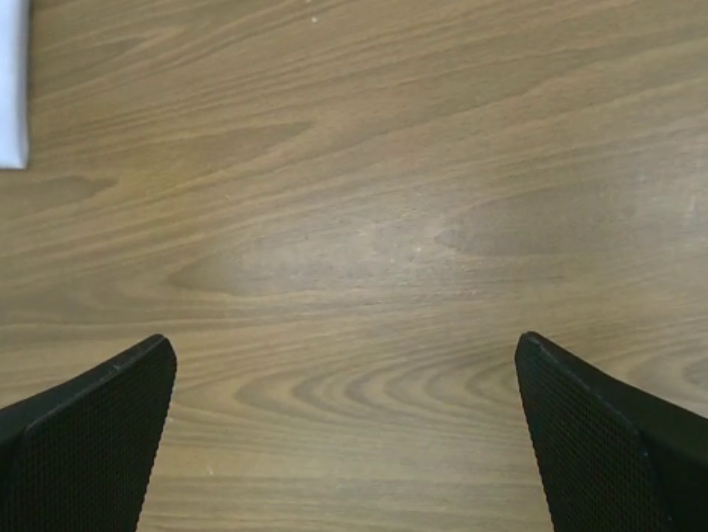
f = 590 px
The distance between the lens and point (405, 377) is 28.0cm.
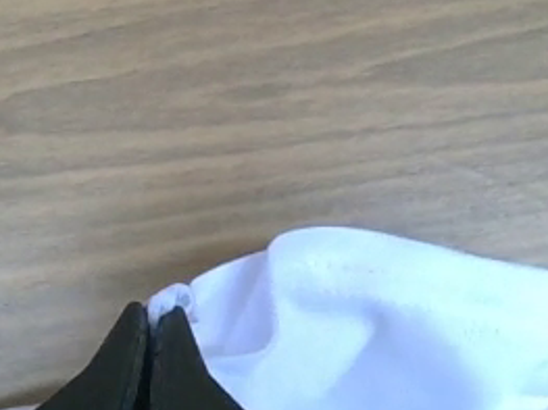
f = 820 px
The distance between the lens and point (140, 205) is 22.9cm.
